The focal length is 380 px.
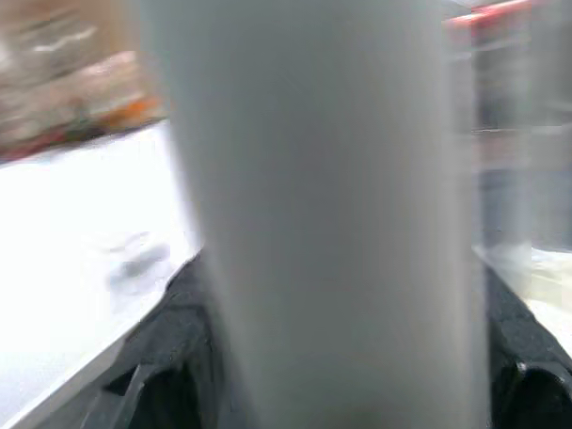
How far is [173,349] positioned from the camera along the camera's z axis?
62 millimetres

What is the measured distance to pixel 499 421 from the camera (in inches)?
2.51

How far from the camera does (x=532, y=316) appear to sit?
0.216 feet

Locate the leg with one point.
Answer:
(319,216)

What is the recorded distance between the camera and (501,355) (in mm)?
60

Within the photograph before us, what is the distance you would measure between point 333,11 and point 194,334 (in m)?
0.050

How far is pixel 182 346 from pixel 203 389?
0.43 inches

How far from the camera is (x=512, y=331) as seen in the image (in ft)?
0.198

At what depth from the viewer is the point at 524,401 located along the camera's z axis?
6.2 cm

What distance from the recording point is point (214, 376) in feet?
0.215

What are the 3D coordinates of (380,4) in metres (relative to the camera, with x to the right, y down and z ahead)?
(0.008, -0.019, 0.033)

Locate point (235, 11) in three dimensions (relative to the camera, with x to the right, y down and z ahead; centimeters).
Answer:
(-0.4, -1.8, 3.3)

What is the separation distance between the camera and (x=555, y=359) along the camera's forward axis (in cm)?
5.9
